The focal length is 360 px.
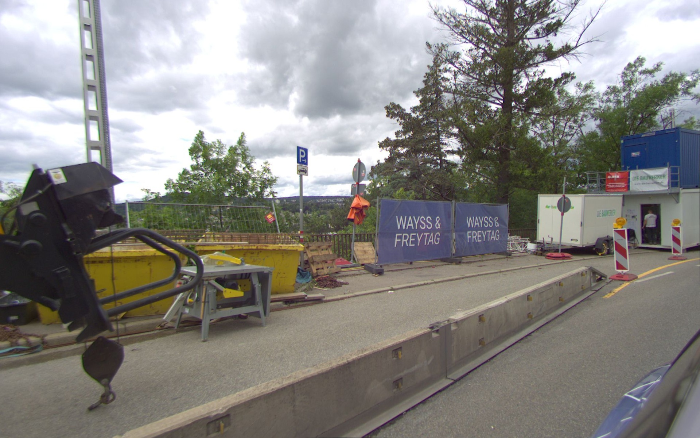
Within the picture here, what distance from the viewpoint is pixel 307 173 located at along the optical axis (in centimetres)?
885

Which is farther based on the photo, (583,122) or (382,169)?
(583,122)

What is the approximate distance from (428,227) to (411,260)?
3.64 feet

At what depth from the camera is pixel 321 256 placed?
8.89 m

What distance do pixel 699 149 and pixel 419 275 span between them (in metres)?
18.2

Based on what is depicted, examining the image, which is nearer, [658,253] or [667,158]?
[658,253]

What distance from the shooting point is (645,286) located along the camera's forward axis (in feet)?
26.1

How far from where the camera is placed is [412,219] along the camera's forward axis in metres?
10.7

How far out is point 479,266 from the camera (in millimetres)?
11020

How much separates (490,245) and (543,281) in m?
4.63

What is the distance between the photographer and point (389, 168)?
19.9m

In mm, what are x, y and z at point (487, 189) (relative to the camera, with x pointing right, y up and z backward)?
(9844, 1675, -25012)

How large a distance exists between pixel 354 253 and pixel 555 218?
9768mm

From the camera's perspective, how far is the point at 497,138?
18.6 m

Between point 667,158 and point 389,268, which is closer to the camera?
point 389,268

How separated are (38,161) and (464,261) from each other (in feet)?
37.5

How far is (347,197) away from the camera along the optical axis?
52468 mm

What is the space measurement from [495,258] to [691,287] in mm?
5577

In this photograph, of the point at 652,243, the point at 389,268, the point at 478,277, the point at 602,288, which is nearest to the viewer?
the point at 602,288

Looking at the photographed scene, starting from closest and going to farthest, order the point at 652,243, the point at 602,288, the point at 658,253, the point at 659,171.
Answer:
the point at 602,288 < the point at 658,253 < the point at 659,171 < the point at 652,243

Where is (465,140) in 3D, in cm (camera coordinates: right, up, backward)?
(617, 367, -1862)

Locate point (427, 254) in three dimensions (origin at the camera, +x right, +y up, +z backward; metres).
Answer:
(2.58, -1.19, -11.28)

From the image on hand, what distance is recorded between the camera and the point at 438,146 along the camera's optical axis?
24263 mm
